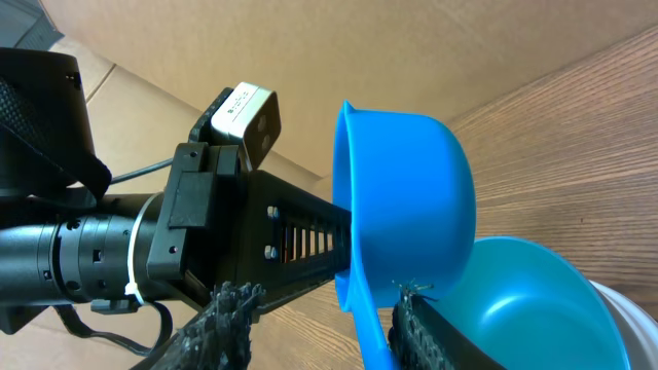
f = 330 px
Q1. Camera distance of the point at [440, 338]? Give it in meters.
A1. 0.064

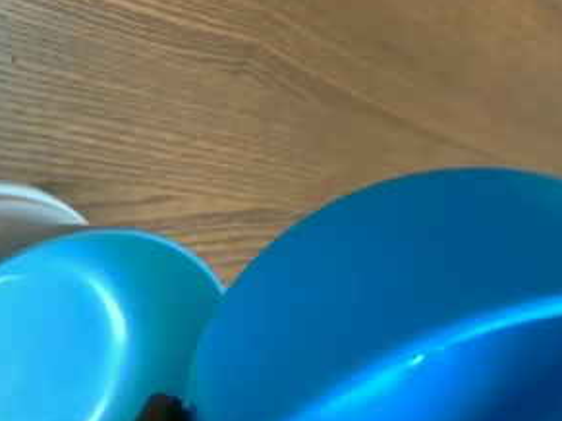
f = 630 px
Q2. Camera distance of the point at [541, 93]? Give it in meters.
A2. 0.730

